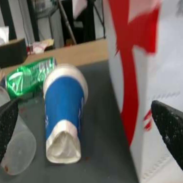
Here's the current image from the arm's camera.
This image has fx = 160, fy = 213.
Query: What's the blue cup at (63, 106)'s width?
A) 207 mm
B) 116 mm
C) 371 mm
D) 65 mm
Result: D
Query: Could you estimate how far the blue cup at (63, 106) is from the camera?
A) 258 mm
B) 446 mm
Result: A
